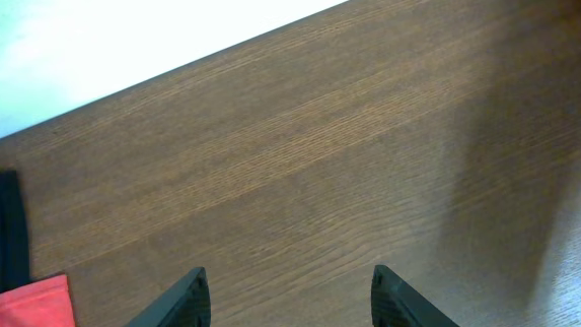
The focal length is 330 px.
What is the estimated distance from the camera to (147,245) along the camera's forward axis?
0.312 meters

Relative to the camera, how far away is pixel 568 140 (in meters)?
0.323

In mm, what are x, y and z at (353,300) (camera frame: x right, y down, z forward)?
(58, 125, 299)

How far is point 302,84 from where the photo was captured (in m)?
0.340

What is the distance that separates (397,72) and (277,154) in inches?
5.96

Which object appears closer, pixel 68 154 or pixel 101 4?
pixel 101 4

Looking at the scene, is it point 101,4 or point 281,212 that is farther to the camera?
point 281,212

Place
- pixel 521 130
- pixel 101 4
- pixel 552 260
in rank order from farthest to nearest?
1. pixel 521 130
2. pixel 552 260
3. pixel 101 4

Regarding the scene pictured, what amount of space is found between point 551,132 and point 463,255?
155 mm

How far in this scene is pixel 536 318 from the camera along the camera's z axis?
0.292 m

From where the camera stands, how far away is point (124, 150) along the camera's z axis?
32.9 centimetres

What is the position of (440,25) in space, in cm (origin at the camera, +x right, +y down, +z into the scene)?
(16.0, -14.7, 35.0)

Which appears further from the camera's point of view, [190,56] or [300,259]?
[190,56]

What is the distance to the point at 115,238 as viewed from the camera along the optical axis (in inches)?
12.34

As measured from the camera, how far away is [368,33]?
1.146 ft

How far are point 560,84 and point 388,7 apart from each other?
0.194m

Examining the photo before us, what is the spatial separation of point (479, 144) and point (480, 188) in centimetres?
4.4

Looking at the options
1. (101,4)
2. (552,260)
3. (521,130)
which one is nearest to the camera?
(101,4)

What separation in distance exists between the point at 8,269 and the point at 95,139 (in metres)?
0.140

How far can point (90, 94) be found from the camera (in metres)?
0.328

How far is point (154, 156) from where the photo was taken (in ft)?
1.075

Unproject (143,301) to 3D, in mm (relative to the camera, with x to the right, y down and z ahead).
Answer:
(-136, 127, 302)

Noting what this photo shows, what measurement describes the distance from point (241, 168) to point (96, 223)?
0.149 metres
